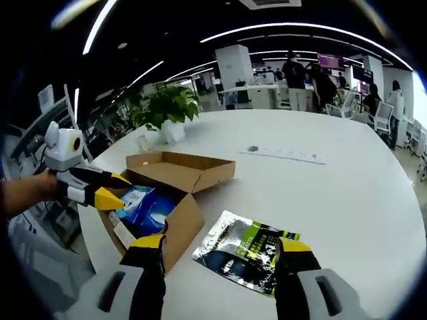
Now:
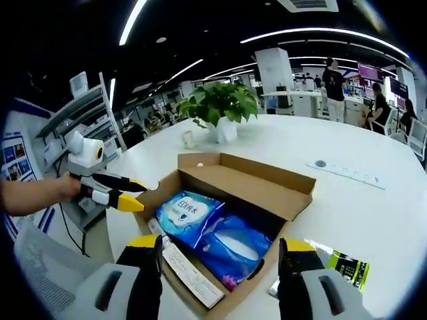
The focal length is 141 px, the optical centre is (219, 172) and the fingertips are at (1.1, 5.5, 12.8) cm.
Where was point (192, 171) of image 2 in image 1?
[137, 168]
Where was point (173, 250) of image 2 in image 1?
[121, 226]
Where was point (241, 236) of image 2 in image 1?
[165, 211]
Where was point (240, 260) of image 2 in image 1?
[159, 226]
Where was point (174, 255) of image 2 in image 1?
[121, 230]
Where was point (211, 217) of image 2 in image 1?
[145, 199]
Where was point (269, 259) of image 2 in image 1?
[175, 223]
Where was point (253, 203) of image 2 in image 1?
[172, 185]
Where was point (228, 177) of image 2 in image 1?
[165, 170]
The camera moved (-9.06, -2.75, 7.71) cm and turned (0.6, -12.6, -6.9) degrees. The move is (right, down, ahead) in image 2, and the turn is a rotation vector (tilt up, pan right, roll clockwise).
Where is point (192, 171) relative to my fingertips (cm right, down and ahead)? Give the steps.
Same point in image 1: (137, 168)
Lens distortion: too large to triangulate
Estimated depth ≈ 34.3 cm
Right of the camera = (x − centre x) × depth / focal length = (192 − 219) × 34.3 / 141 = -6.6 cm
Down from the camera = (y − centre y) × depth / focal length = (171 − 172) × 34.3 / 141 = -0.2 cm
Offset = (right, down, depth) − fingertips = (-6.6, -0.2, 34.3) − (1.1, 5.5, 12.8) = (-7.7, -5.7, 21.5) cm
Between the fingers? no
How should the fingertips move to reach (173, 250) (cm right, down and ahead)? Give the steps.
Same point in image 1: (121, 226)
Lens distortion: significant, but it mostly cancels in the depth
With the camera's turn undone = (121, 226) rotated by (-0.6, 12.6, 6.9) degrees = (156, 212)
Disparity in y = 212 − 250 = -38 px
Pixels from centre = 212 − 172 = 40 px
Depth = (focal length × move down − pixels from centre × move ahead) / disparity = (141 × (-2.75) − 40 × 7.71) / (-38) = (-387.75 − 308.4) / (-38) = -696.15 / (-38) = 18.3 cm
Right of the camera ≈ -6.9 cm
Down from the camera ≈ 11.9 cm
Offset = (right, down, depth) − fingertips = (-6.9, 11.9, 18.3) − (1.1, 5.5, 12.8) = (-8.0, 6.4, 5.5) cm
Between the fingers? no
